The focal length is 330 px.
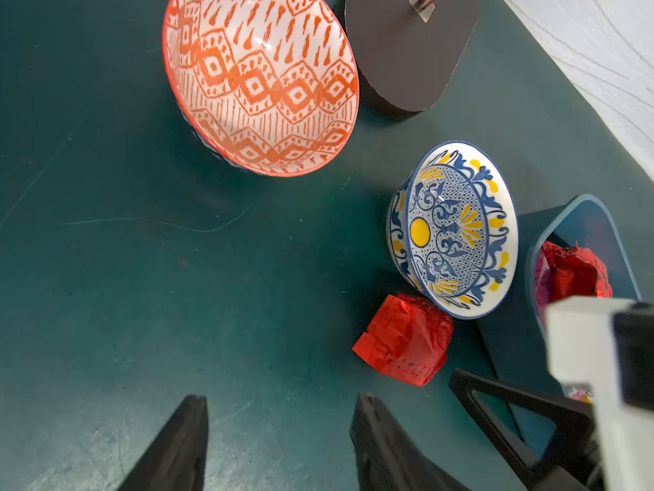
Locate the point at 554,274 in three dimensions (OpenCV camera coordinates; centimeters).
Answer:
(20.2, 2.3, 32.9)

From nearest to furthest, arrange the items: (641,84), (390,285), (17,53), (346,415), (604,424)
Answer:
(604,424), (17,53), (346,415), (390,285), (641,84)

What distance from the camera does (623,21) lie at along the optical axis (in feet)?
1.359

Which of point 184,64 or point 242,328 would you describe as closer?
point 184,64

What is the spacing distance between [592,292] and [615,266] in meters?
0.059

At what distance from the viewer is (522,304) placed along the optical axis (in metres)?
0.280

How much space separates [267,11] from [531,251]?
25.0 centimetres

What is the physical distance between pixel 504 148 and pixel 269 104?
280 mm

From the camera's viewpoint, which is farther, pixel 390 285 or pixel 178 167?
pixel 390 285

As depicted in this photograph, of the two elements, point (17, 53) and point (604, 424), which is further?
point (17, 53)

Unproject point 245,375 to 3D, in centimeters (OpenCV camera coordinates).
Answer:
(-5.3, 7.7, 21.0)

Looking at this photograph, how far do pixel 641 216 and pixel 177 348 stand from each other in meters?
0.657

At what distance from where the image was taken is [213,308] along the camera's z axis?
0.202m

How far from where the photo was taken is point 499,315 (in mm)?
301

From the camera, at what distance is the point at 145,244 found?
183mm

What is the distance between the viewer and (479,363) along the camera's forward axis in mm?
330

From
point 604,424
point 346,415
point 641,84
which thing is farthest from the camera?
point 641,84

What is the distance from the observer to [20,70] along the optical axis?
0.154 m

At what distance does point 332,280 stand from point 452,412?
15.9 centimetres

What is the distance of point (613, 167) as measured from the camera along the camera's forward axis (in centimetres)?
51.4

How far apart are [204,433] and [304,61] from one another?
0.662ft

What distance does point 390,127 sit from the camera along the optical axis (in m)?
0.295

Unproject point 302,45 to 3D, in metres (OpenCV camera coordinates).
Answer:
(-0.017, -0.119, 0.206)
